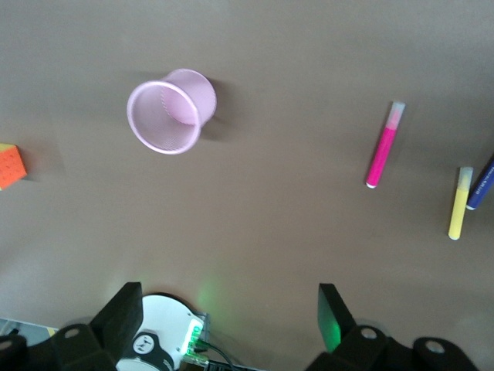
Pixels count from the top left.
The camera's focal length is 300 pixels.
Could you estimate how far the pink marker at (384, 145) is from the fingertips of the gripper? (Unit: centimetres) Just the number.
35.4
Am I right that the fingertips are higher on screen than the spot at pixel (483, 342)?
yes
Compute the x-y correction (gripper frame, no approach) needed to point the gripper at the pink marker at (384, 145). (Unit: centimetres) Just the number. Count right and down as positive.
[20.3, -10.0]
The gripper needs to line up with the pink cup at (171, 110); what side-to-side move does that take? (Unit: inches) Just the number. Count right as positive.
-4.2
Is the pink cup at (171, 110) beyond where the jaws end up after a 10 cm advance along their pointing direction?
yes
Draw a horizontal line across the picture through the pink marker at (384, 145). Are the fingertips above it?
no
